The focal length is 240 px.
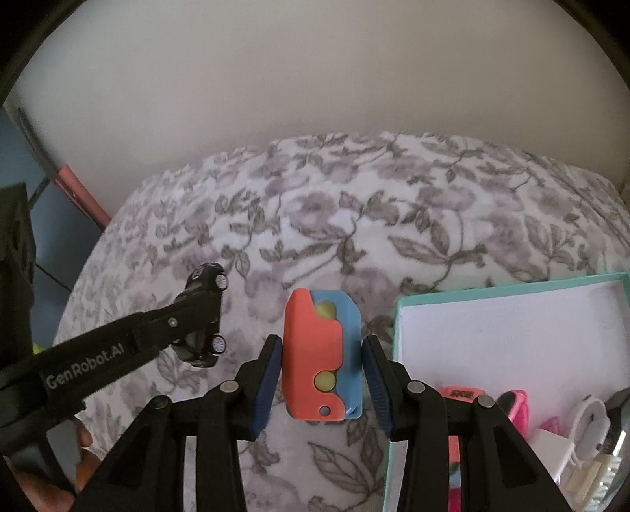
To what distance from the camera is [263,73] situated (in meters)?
0.315

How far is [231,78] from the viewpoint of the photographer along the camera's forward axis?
0.329m

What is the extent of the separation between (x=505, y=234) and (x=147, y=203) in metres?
0.700

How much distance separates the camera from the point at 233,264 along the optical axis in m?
0.268

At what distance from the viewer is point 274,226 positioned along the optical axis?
0.279 metres

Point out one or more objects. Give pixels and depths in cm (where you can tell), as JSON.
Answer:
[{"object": "white teal-rimmed box", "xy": [397, 355]}, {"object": "orange-and-blue plastic block", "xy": [321, 358], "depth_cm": 11.4}]

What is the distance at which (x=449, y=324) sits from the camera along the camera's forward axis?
6.61 inches

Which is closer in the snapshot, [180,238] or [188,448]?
[188,448]

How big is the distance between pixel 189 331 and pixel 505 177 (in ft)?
1.203

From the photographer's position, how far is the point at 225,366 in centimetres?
20.5

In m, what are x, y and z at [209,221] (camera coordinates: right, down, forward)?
(-0.165, -0.084, 0.330)

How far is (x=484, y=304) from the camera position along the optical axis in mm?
159

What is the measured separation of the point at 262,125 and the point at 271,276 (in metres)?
0.359

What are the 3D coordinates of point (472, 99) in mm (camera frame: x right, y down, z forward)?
(245, -286, 248)

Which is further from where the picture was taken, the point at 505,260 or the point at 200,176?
the point at 200,176

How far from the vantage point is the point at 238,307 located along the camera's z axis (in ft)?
0.773

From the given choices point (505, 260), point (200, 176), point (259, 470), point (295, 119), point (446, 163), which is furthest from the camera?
point (200, 176)

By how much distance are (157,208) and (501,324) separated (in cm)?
60.5
